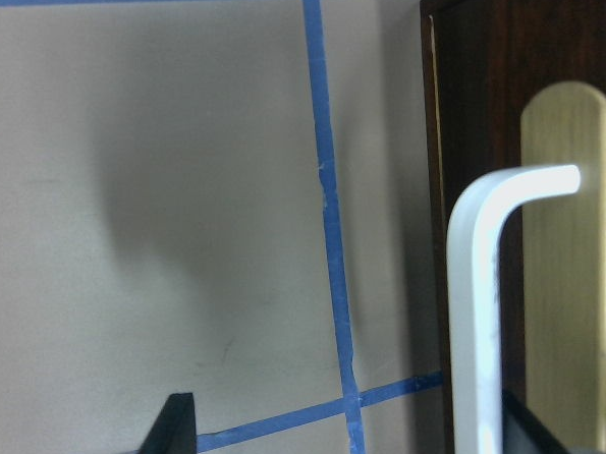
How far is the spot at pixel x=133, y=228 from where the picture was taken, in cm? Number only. 25.1
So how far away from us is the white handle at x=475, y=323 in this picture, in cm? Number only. 13.6
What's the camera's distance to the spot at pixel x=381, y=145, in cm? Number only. 28.3
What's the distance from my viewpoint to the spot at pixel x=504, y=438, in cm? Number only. 13.2
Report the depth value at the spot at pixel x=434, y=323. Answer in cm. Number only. 30.9
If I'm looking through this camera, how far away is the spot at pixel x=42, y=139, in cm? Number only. 23.3
